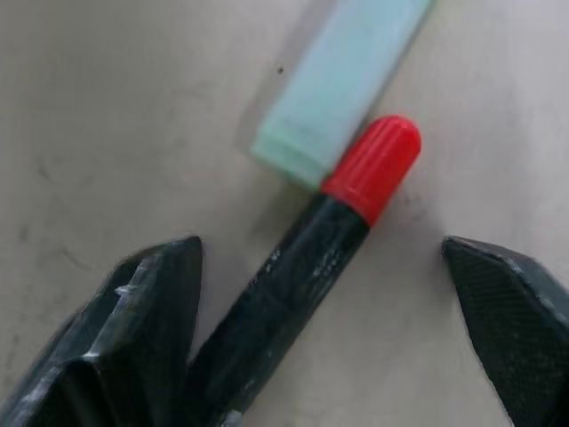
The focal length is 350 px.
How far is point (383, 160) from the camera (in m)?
0.094
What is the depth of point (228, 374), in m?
0.080
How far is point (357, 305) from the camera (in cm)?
9.9
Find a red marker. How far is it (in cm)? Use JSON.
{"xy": [310, 258], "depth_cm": 8.7}
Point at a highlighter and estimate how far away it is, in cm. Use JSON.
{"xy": [343, 84], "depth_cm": 9.6}
